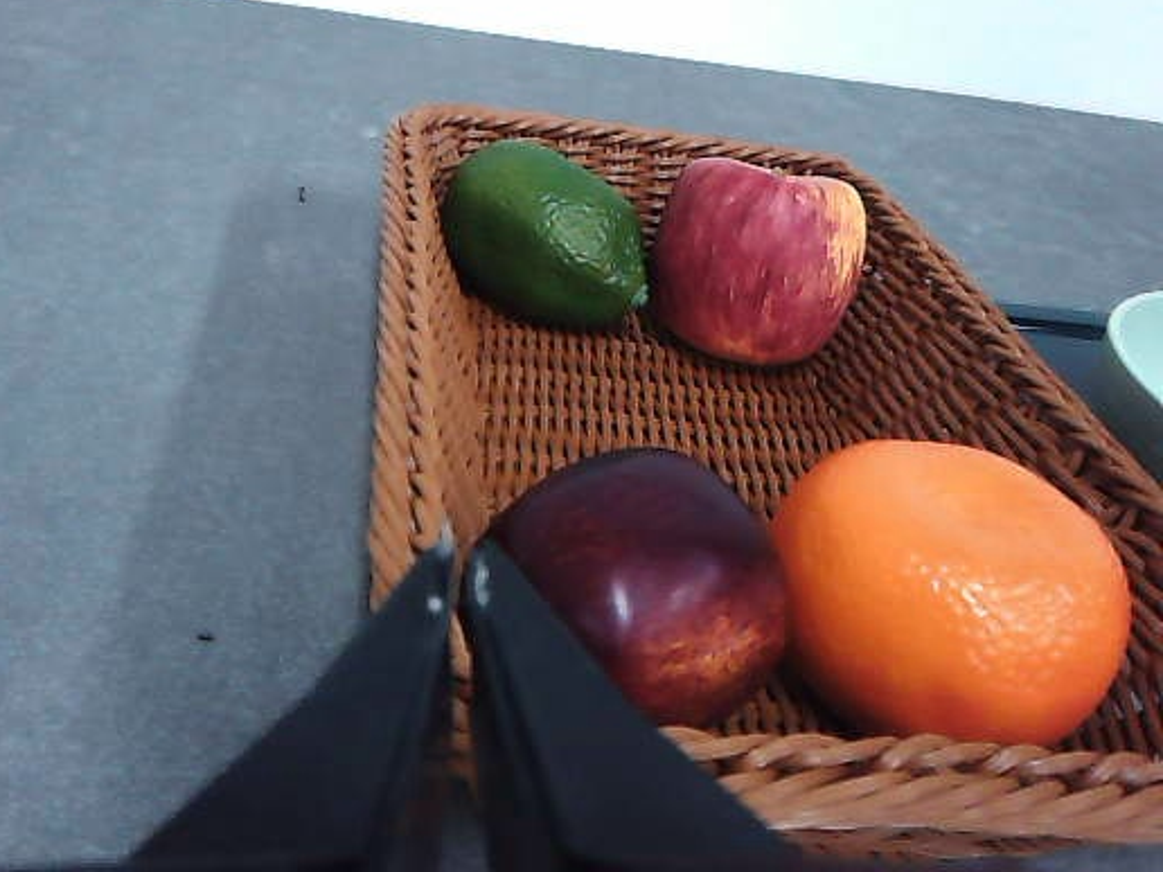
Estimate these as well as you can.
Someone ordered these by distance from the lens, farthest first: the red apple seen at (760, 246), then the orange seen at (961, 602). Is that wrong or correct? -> correct
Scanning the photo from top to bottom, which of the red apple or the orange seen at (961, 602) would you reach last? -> the orange
